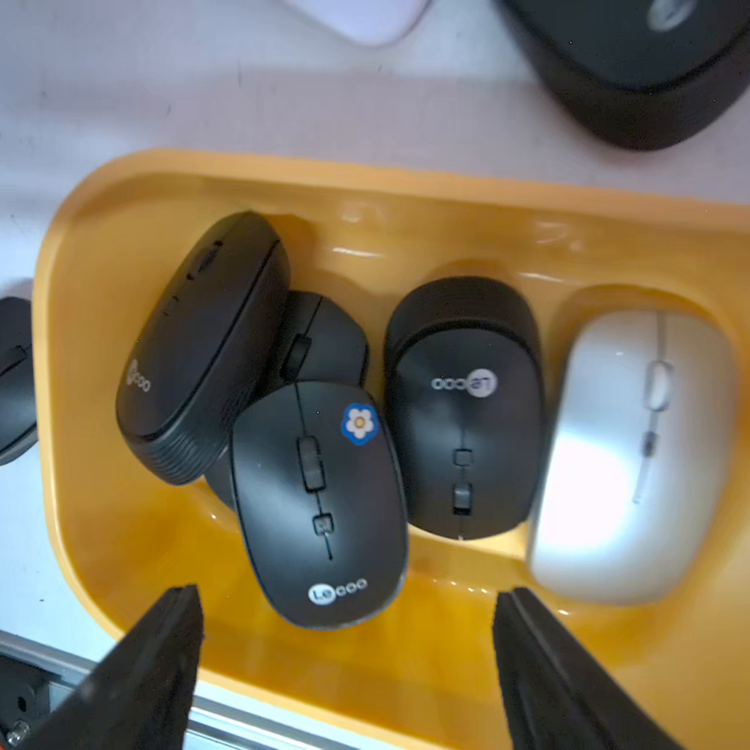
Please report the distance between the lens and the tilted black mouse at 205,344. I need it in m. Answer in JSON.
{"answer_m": 0.141}

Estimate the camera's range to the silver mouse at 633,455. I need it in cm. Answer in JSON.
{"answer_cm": 14.5}

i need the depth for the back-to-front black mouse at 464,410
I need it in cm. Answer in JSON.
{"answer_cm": 14.8}

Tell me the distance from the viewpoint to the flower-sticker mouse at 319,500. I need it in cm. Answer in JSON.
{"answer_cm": 14.4}

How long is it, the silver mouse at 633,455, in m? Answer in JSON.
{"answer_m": 0.108}

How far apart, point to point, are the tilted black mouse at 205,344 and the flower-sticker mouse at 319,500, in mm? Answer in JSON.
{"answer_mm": 63}

